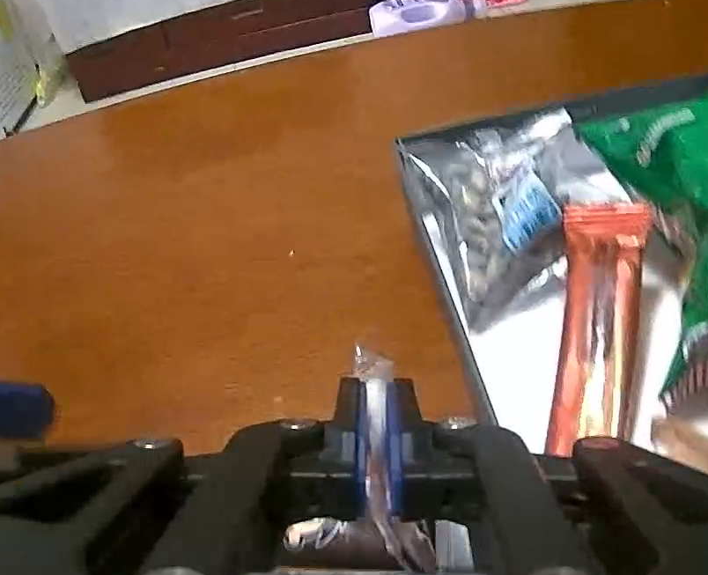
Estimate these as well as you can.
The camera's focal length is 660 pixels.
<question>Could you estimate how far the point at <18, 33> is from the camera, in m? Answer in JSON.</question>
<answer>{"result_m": 1.91}</answer>
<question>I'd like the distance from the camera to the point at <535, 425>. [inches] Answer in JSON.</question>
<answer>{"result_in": 8}</answer>
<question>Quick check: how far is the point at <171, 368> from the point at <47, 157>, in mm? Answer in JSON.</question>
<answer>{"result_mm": 306}</answer>
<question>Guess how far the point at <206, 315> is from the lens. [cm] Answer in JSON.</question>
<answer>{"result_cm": 30}</answer>
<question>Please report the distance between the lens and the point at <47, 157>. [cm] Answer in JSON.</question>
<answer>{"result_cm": 49}</answer>
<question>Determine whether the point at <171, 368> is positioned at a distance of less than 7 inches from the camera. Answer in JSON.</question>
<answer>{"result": false}</answer>
